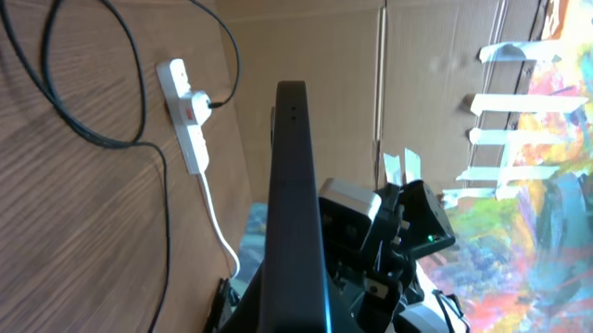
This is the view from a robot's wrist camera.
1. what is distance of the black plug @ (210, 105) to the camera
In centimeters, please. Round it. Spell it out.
fifty-three centimetres
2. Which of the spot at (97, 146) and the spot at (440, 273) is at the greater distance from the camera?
the spot at (440, 273)
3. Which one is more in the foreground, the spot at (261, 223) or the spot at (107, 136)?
the spot at (107, 136)
